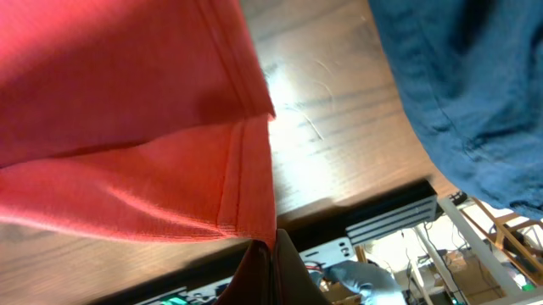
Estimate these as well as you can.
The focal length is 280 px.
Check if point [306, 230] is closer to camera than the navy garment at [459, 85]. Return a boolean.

false

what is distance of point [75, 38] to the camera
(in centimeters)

13.4

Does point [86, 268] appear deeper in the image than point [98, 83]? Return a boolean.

true

